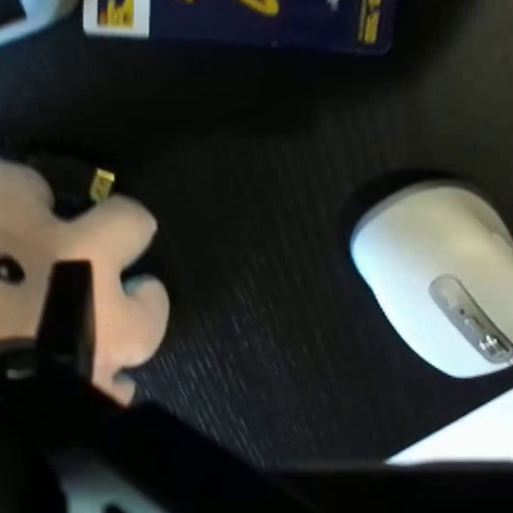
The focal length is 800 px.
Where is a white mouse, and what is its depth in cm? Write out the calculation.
Pixel: (438, 259)
Edge pixels: (397, 192), (505, 368)
Apparent span = √((505 - 397)² + (368 - 192)²) = 206 px
Actual span ≈ 8.5 cm
Distance = focal length · actual span / apparent span = 800 · 8.5 / 206 = 33.0 cm
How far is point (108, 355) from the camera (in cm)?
35.1
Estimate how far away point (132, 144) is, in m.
0.38
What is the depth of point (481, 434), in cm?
38.9
